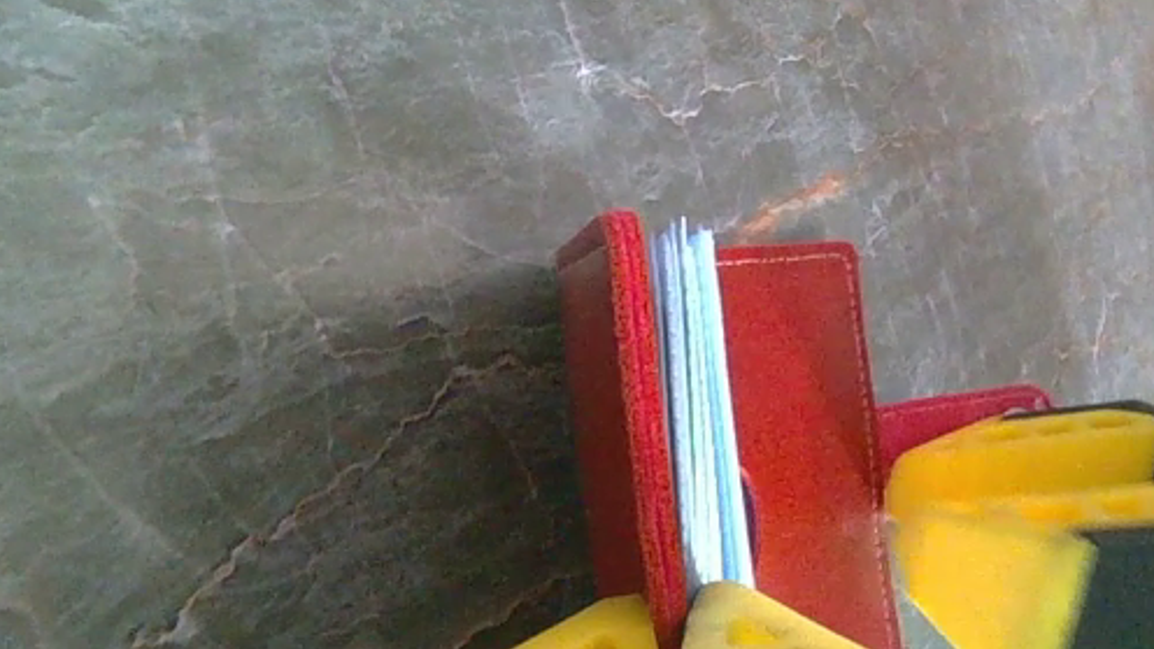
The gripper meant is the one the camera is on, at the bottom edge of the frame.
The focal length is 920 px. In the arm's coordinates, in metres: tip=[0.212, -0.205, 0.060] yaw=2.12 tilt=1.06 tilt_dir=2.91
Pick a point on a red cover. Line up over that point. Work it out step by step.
Red cover: pixel (792, 417)
Where the gripper would land: (399, 608)
Offset right in the image ≈ 0.087 m
Offset up in the image ≈ 0.030 m
Image right, in the arm's axes = (cos(yaw), sin(yaw)) = (cos(2.12), sin(2.12)) = (-0.522, 0.853)
Image up, in the arm's axes = (-sin(yaw), cos(yaw)) = (-0.853, -0.522)
Move = offset right * image right + offset up * image up = 0.087 * (-0.522, 0.853) + 0.030 * (-0.853, -0.522) = (-0.071, 0.059) m
Target = tip + move = (0.212, -0.205) + (-0.071, 0.059) = (0.141, -0.146) m
Length of the move = sqrt((-0.071)^2 + 0.059^2) = 0.092 m
Lined up already (within 0.02 m)? 0.092 >= 0.02, so no
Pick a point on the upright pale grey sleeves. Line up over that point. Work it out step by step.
Upright pale grey sleeves: pixel (699, 373)
Where the gripper would land: (399, 608)
Offset right in the image ≈ 0.004 m
Offset up in the image ≈ 0.028 m
Image right, in the arm's axes = (cos(yaw), sin(yaw)) = (cos(2.12), sin(2.12)) = (-0.522, 0.853)
Image up, in the arm's axes = (-sin(yaw), cos(yaw)) = (-0.853, -0.522)
Move = offset right * image right + offset up * image up = 0.004 * (-0.522, 0.853) + 0.028 * (-0.853, -0.522) = (-0.026, -0.011) m
Target = tip + move = (0.212, -0.205) + (-0.026, -0.011) = (0.186, -0.216) m
Length of the move = sqrt((-0.026)^2 + (-0.011)^2) = 0.028 m
Lined up already (within 0.02 m)? 0.028 >= 0.02, so no
